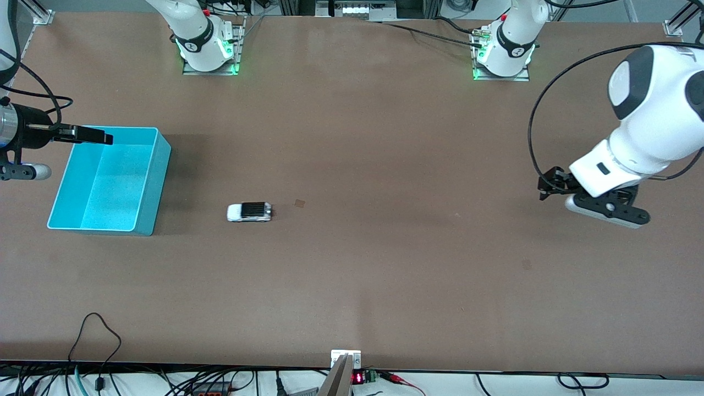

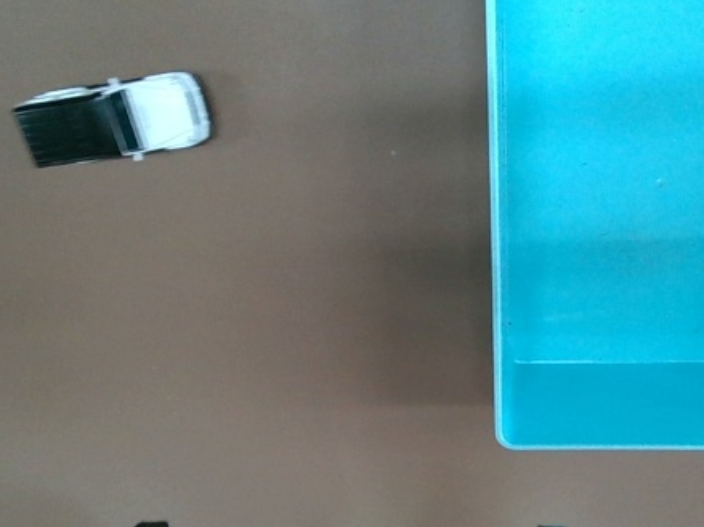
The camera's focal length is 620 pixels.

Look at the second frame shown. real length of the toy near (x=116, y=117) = 5.7 in
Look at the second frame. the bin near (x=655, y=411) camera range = 17.9 in
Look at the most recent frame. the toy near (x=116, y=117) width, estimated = 2.1 in
